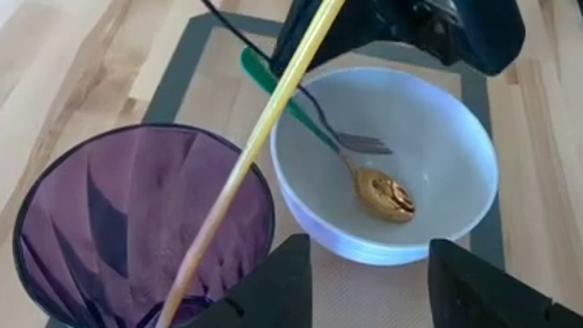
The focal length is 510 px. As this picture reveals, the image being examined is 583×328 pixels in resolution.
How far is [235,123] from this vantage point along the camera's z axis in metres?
0.462

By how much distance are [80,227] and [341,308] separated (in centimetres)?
20.0

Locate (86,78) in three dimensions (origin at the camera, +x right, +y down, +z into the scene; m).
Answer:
(-0.188, -0.079, 0.480)

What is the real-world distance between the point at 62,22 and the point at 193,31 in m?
0.128

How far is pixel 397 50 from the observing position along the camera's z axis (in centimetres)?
54.3

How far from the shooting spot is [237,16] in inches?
21.60

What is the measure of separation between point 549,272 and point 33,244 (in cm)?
37.0

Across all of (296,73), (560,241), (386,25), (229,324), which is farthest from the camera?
(560,241)

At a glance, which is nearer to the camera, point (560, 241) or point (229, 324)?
point (229, 324)

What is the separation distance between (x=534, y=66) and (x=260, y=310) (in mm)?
572

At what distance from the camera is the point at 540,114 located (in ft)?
1.663

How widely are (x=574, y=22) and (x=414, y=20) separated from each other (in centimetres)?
45.6

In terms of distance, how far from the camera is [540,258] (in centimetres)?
40.3

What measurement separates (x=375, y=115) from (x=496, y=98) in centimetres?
19.4

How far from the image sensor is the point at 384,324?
14.31 inches

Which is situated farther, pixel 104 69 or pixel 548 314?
pixel 104 69

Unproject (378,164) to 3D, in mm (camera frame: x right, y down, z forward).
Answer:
(72, 0, 412)

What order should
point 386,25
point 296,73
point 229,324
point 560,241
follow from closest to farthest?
point 229,324 < point 296,73 < point 386,25 < point 560,241

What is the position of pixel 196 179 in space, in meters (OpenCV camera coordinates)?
(-0.048, 0.008, 0.262)

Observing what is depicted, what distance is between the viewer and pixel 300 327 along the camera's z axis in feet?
0.277

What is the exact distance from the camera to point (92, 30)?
1.703 ft

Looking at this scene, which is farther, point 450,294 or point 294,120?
point 294,120

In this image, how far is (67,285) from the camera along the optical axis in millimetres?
230
